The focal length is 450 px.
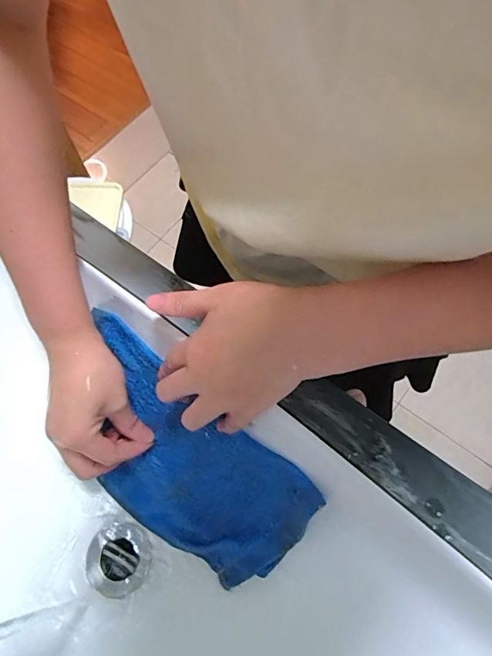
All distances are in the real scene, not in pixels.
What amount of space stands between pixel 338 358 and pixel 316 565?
19.2cm

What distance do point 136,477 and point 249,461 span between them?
0.11 meters

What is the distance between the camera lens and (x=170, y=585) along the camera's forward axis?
14.63 inches

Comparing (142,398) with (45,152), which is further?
(142,398)

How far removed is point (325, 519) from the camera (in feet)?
1.07

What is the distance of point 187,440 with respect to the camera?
0.38m

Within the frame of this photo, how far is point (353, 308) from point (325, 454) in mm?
111

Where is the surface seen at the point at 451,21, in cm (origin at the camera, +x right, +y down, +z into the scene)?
(7.2, -10.6, 15.5)

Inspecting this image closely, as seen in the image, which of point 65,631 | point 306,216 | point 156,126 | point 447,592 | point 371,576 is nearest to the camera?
point 306,216

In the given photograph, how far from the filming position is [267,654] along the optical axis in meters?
0.34

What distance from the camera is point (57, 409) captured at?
34.9 cm

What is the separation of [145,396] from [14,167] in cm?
20.6

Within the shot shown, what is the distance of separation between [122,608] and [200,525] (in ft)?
0.32

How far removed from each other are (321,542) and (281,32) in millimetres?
327

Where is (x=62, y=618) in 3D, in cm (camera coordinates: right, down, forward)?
(-15.2, 24.0, 36.9)

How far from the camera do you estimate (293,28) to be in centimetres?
19.1

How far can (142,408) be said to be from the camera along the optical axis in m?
0.40

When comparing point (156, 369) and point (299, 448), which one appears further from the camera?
point (156, 369)

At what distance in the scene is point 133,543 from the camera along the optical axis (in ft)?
1.30

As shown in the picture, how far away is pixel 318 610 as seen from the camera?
0.34 meters

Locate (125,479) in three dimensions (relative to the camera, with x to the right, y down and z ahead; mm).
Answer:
(-108, 136, 400)

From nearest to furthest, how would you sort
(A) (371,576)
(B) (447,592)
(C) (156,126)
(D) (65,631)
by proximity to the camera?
(B) (447,592) < (A) (371,576) < (D) (65,631) < (C) (156,126)

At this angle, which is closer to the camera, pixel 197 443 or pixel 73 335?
pixel 73 335
